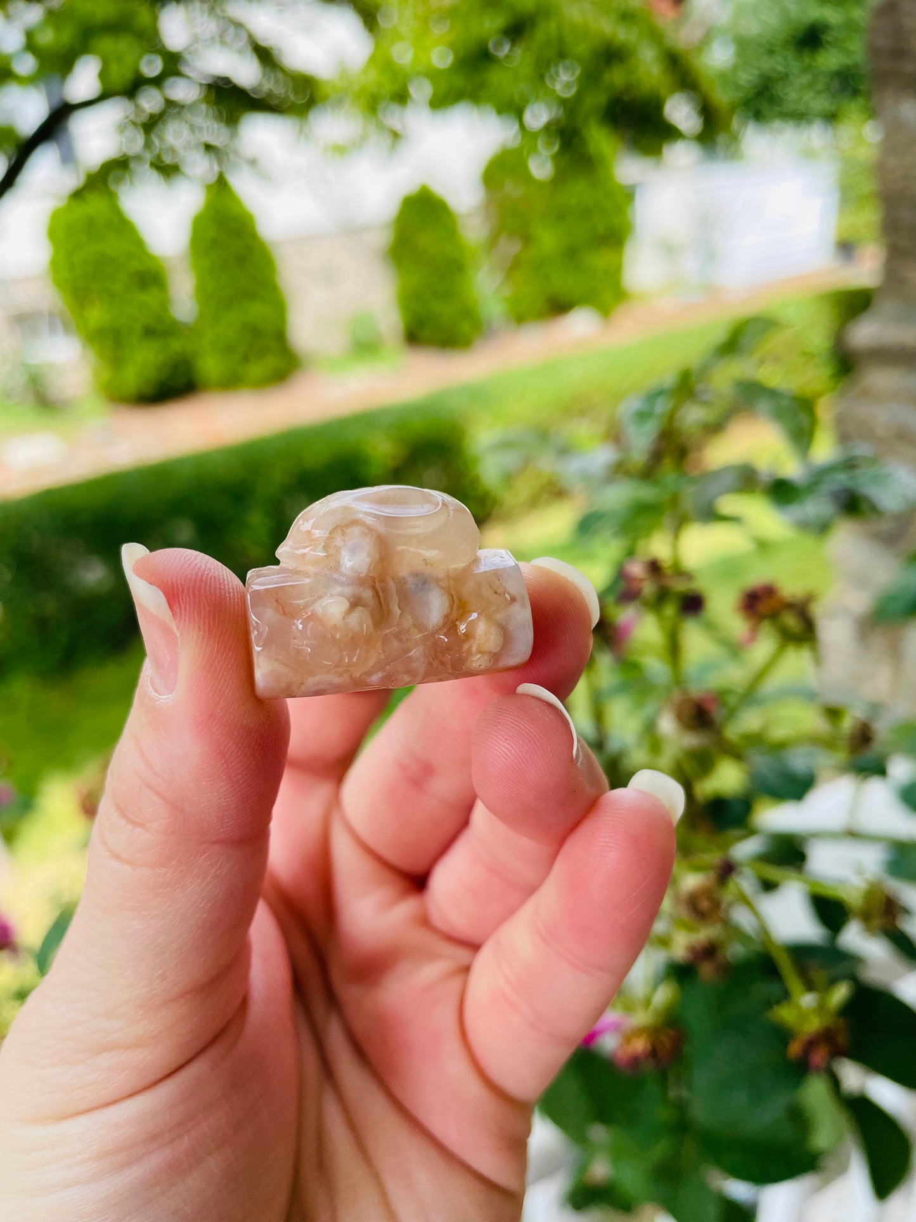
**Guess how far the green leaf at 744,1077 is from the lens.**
26.4 centimetres

